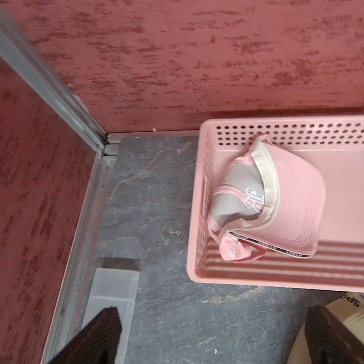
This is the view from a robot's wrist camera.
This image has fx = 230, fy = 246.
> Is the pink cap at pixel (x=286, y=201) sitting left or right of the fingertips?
Right, no doubt.
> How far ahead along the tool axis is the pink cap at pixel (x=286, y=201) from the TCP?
Looks like 28.6 centimeters.
